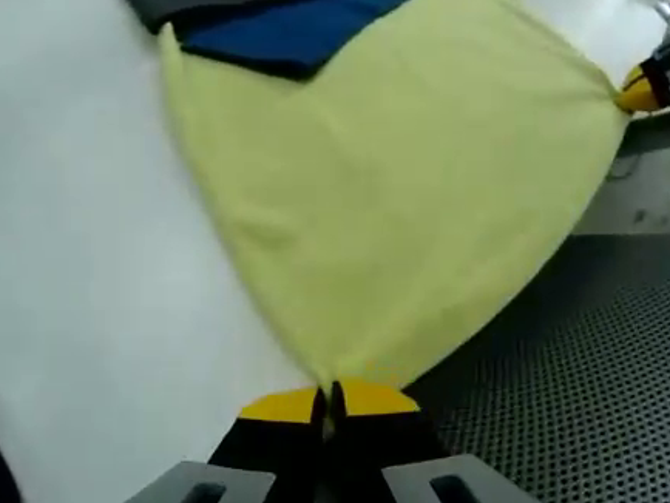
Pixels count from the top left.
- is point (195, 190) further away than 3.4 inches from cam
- yes
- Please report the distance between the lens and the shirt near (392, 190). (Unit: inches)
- 5.9 inches
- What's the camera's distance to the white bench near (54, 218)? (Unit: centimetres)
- 12.6 centimetres
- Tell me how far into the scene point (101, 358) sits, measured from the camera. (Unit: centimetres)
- 11.5 centimetres
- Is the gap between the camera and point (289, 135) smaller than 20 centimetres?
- yes
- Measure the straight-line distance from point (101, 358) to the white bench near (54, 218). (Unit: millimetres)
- 80 millimetres
